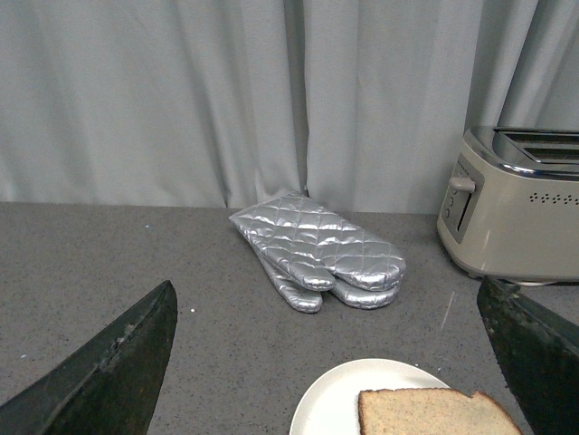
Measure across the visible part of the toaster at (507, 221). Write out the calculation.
Physical span ~ 22.5 cm
Edge pixels: (507, 129), (507, 279)
Span in pixels = 279 - 129 = 150 px
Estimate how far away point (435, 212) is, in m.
0.684
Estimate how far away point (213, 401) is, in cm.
36.6
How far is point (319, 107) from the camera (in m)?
0.564
